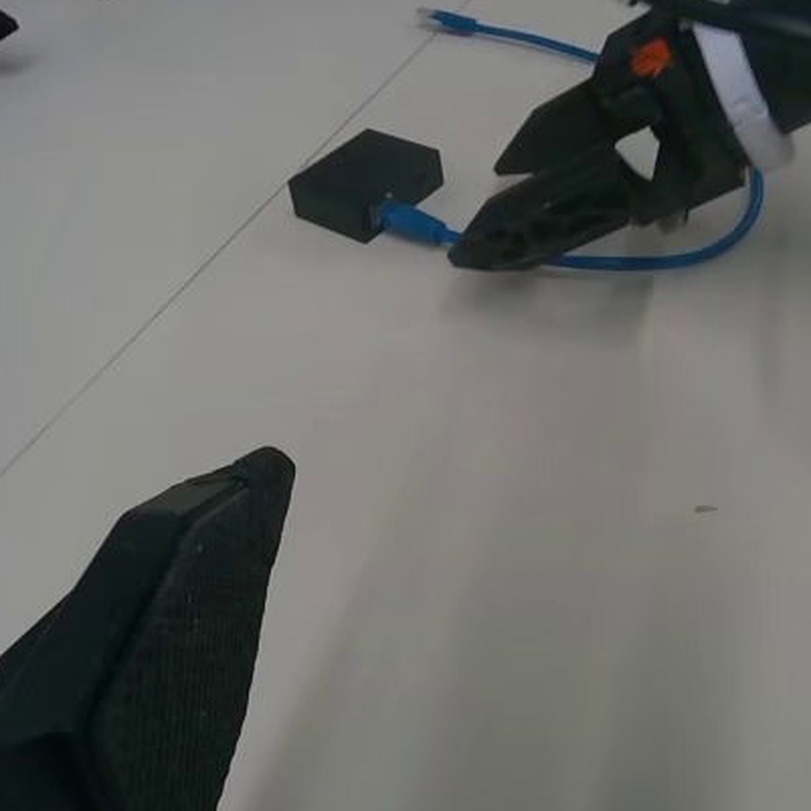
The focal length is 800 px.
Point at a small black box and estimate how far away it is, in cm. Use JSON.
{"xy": [377, 166], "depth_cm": 34.9}
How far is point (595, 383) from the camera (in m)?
0.27
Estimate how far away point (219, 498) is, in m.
0.08
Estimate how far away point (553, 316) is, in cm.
29.5
